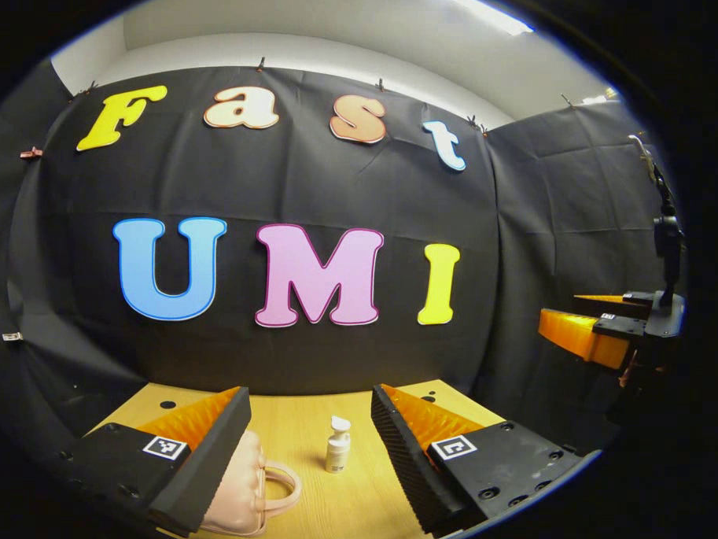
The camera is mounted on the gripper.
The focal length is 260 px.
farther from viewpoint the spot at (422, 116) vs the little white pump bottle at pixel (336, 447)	The spot at (422, 116)
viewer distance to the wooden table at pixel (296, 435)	20.8 inches
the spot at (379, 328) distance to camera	30.5 inches
